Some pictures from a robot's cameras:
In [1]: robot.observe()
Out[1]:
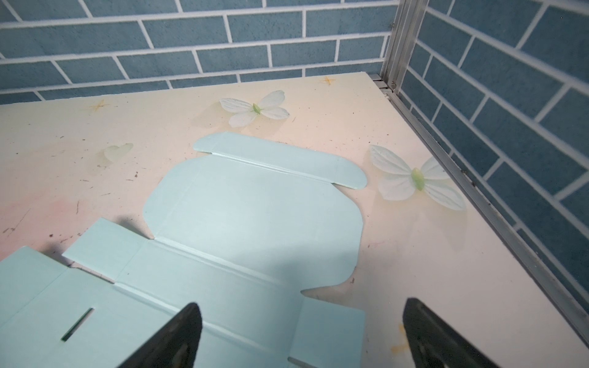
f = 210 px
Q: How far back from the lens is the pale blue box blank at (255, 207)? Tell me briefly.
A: 21.0 centimetres.
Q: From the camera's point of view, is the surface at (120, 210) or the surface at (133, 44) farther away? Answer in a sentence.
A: The surface at (133, 44) is the farther one.
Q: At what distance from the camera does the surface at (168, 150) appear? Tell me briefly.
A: Roughly 26.6 centimetres.
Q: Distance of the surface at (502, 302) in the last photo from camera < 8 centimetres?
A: Nope.
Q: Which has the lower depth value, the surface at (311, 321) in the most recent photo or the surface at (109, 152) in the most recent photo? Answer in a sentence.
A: The surface at (311, 321) in the most recent photo is closest.
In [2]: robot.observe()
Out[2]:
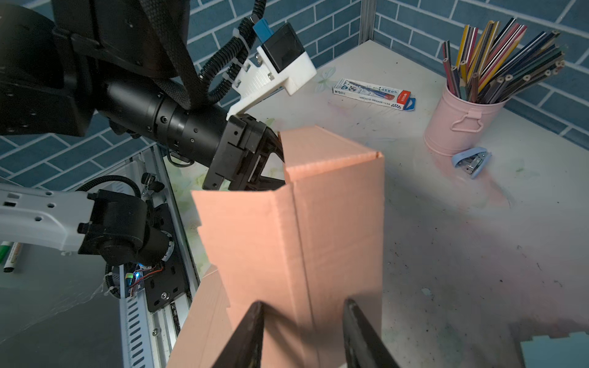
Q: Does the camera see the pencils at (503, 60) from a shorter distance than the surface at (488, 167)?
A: Yep.
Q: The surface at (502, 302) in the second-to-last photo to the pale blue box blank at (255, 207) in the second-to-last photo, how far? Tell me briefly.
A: About 21.6 centimetres apart.
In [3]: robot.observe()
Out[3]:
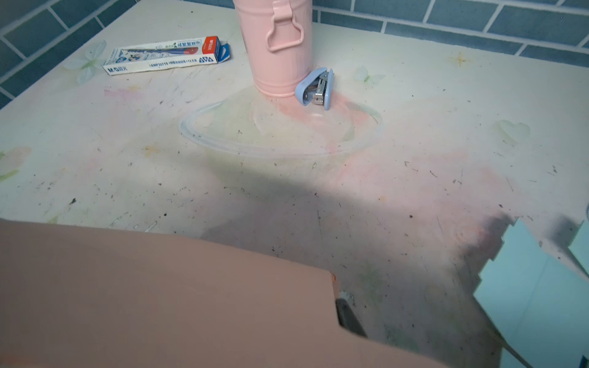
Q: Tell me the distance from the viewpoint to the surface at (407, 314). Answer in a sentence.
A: That's 18.2 centimetres.
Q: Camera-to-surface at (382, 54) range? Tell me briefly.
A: About 34.0 centimetres from the camera.
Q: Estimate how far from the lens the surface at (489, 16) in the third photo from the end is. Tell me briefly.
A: Maybe 24.5 centimetres.
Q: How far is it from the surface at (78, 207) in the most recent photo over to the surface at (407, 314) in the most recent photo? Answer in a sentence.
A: I'd say 37.1 centimetres.
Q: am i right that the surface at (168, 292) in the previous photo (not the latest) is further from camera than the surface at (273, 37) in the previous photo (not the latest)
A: Yep.
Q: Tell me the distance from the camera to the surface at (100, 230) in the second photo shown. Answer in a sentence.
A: It's about 27.6 centimetres away.
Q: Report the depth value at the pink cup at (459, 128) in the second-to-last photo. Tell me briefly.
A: Around 36.2 centimetres.
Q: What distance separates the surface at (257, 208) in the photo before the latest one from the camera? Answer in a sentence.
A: I'd say 7.1 centimetres.
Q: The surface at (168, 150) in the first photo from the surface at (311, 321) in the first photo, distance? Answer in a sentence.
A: The distance is about 25.3 centimetres.
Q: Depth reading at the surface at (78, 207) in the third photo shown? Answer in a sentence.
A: I'd estimate 24.5 centimetres.
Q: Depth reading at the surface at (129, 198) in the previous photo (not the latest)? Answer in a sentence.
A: Its depth is about 32.2 centimetres.
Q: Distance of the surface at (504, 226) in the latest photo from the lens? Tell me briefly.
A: About 21.1 centimetres.
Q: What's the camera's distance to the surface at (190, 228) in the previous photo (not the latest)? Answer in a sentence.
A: Its depth is about 43.2 centimetres.
